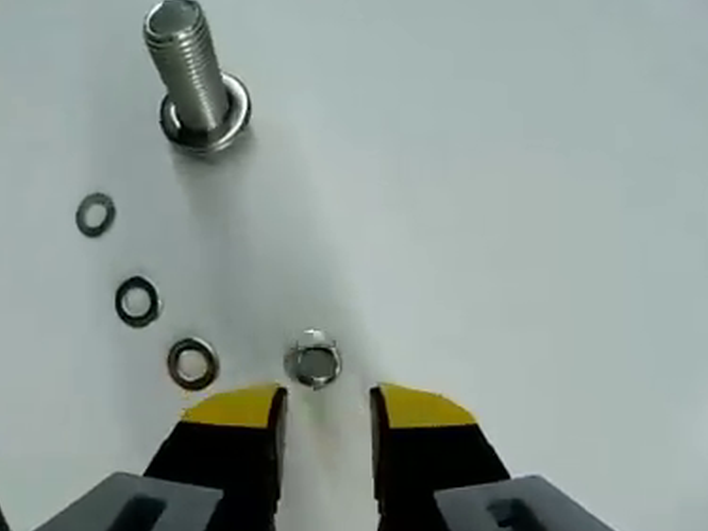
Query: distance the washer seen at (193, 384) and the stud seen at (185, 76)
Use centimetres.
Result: ~10.5 cm
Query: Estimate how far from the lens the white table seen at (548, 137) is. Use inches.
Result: ~6.8 in
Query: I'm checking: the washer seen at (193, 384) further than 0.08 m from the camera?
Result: yes
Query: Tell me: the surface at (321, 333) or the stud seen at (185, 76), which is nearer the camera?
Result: the stud seen at (185, 76)
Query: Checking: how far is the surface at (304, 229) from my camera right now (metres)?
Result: ~0.148 m
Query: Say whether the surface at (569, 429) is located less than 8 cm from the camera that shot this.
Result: no
